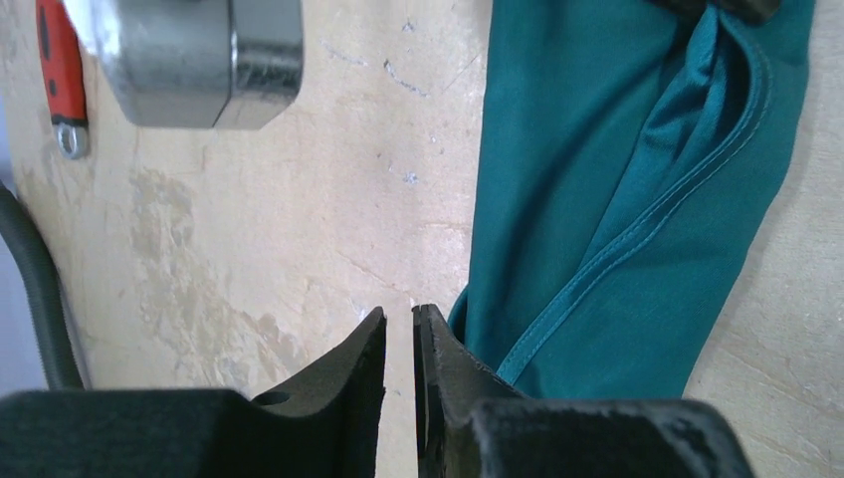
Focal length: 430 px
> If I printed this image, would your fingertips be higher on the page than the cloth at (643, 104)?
no
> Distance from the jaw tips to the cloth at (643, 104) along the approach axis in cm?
6.0
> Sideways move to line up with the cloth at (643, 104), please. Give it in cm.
8.6 to the right
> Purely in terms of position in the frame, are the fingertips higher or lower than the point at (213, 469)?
higher
